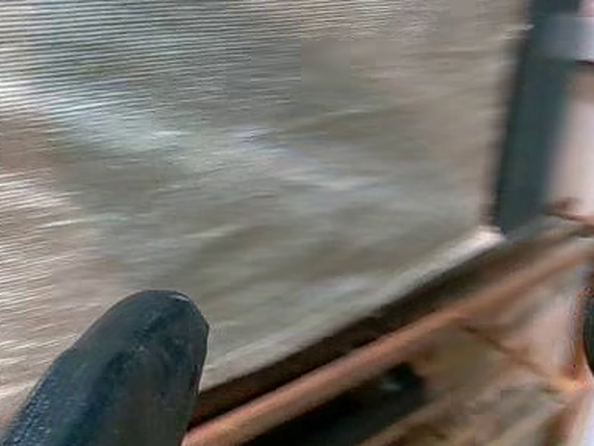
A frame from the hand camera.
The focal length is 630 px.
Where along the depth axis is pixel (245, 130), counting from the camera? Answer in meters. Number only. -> 0.270
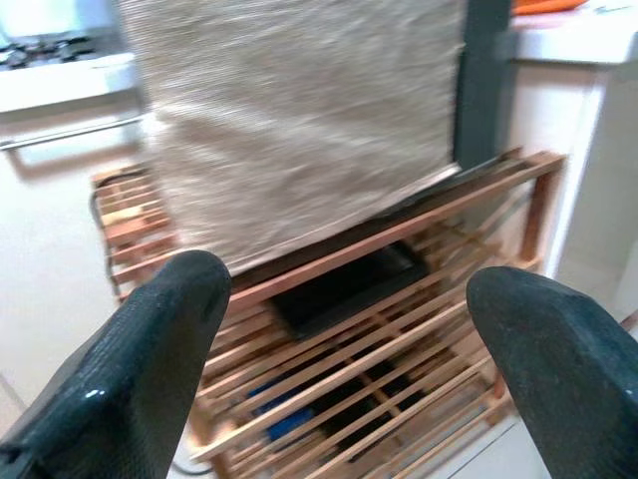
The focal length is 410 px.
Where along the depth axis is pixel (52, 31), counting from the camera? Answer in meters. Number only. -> 0.776
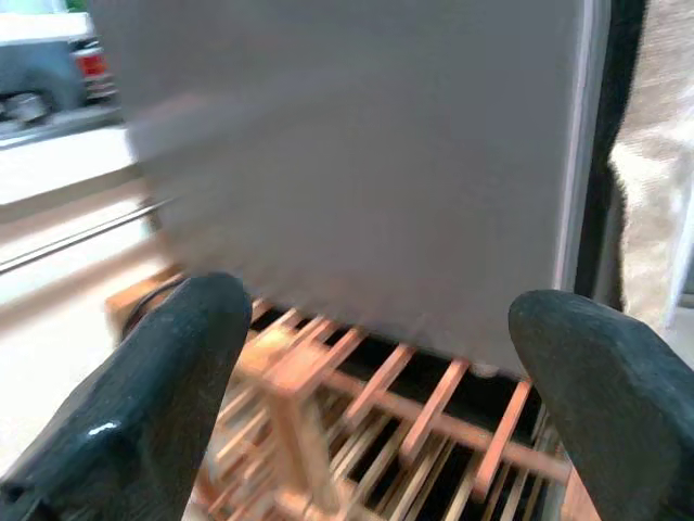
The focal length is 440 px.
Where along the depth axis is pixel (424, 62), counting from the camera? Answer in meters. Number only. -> 0.240
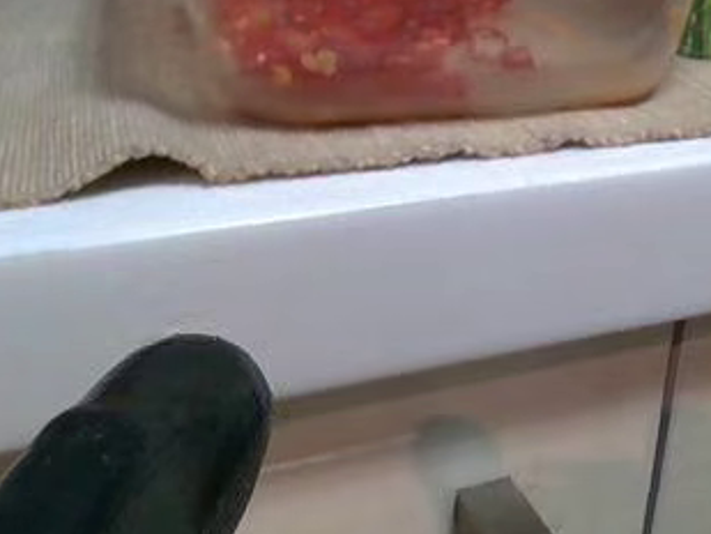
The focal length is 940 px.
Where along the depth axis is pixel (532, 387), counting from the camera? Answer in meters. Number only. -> 0.209
